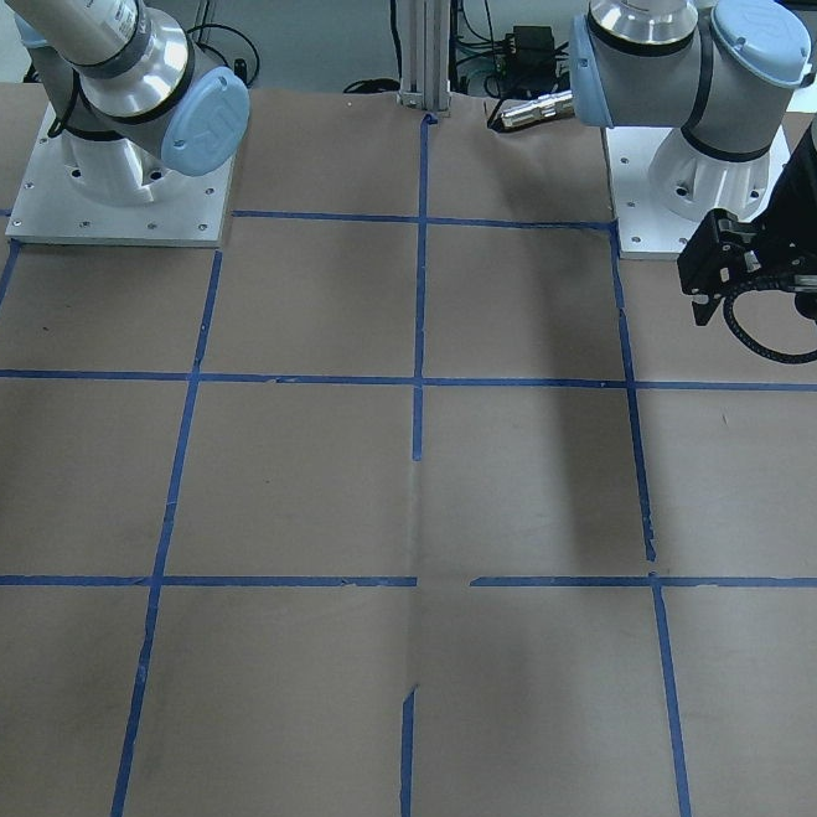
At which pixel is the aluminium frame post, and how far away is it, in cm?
(425, 25), 109.0 cm
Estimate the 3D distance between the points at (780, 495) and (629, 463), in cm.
16.3
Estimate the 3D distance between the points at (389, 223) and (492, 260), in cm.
14.1
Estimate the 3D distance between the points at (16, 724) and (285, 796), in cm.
25.2
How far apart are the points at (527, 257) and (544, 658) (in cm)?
50.4
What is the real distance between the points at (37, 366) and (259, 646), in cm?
41.8
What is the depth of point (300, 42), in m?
2.30
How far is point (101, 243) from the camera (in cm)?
104.1
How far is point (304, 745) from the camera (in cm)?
77.0
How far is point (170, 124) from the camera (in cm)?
85.7
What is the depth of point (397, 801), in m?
0.75
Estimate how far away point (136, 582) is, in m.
0.84
